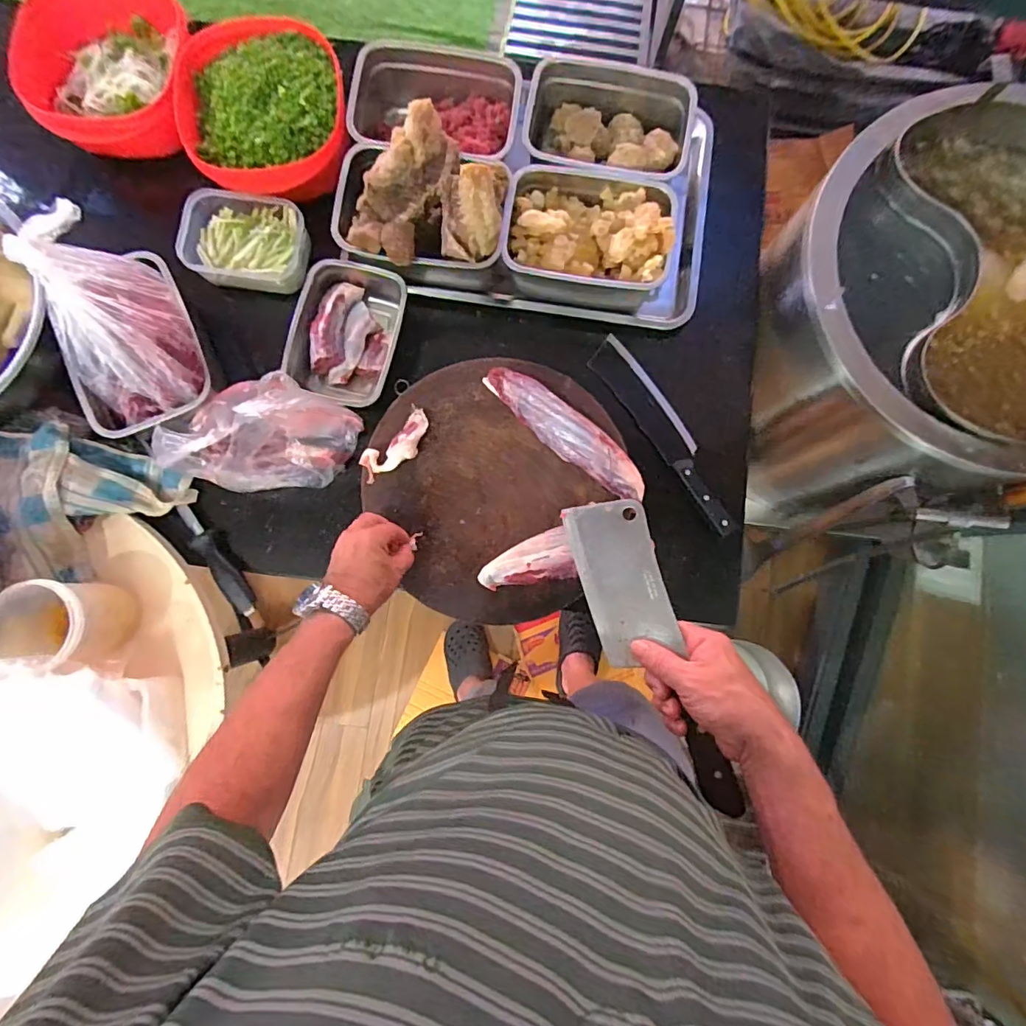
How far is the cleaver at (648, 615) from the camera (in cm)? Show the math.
Edges: (620, 500), (730, 818)
True size: about 31.0 cm
Apparent size = sqrt((730 - 620)^2 + (818 - 500)^2) = 336 px
Focal length: about 500 px
Distance from the camera = focal length * true size / apparent size = 500 * 31.0 / 336 = 46.1 cm
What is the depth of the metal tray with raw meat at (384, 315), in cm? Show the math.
Edges: (364, 265), (325, 396)
True size: about 18.1 cm
Apparent size = sqrt((364 - 325)^2 + (396 - 265)^2) = 137 px
Distance from the camera = focal length * true size / apparent size = 500 * 18.1 / 137 = 66.1 cm
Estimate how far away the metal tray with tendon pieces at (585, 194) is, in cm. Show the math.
Edges: (508, 225), (679, 251)
True size: about 22.7 cm
Apparent size = sqrt((679 - 508)^2 + (251 - 225)^2) = 173 px
Distance from the camera = focal length * true size / apparent size = 500 * 22.7 / 173 = 65.6 cm
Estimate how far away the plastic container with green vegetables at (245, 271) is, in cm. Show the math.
Edges: (177, 231), (310, 252)
True size: about 18.0 cm
Apparent size = sqrt((310 - 177)^2 + (252 - 231)^2) = 135 px
Distance from the camera = focal length * true size / apparent size = 500 * 18.0 / 135 = 66.7 cm
